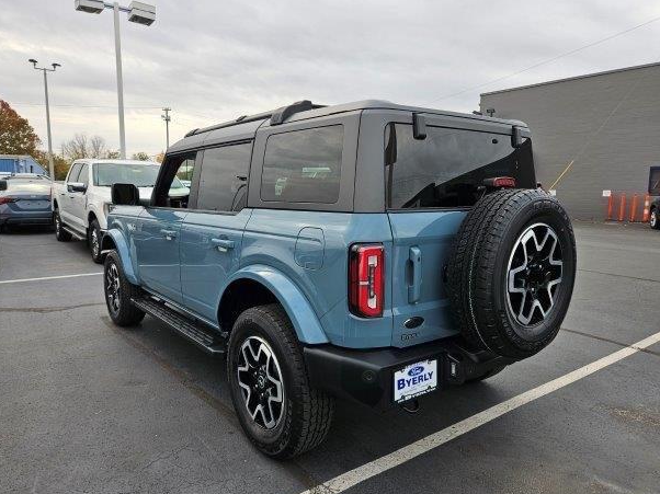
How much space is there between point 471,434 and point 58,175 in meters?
62.4

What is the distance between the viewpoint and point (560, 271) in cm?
280

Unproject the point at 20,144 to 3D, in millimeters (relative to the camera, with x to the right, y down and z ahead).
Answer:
(-33352, -11103, 53467)

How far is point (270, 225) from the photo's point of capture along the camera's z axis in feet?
9.28

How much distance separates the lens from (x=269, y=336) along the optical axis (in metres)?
2.69

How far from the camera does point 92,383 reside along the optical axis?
12.5 ft

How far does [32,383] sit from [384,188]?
3142 mm

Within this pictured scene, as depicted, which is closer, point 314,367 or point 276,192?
point 314,367

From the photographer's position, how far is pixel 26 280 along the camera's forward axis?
24.3 feet

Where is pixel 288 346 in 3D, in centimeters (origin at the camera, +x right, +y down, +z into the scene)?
(-21, 52, 260)

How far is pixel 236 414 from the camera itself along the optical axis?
3239 millimetres

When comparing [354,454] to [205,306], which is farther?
[205,306]

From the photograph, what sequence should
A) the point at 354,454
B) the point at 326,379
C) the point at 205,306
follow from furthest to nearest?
the point at 205,306 → the point at 354,454 → the point at 326,379

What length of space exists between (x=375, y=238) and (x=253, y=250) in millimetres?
857

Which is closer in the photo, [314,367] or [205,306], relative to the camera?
[314,367]

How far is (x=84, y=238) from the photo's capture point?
31.2 feet

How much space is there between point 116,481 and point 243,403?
0.77m

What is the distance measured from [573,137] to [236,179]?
73.4 ft

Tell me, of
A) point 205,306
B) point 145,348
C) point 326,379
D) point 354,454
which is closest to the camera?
point 326,379

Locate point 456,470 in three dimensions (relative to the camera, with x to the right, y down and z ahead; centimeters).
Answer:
(68, 121, 272)

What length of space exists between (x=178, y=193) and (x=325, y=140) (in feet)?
6.44

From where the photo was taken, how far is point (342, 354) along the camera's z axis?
242 cm

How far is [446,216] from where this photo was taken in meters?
2.65
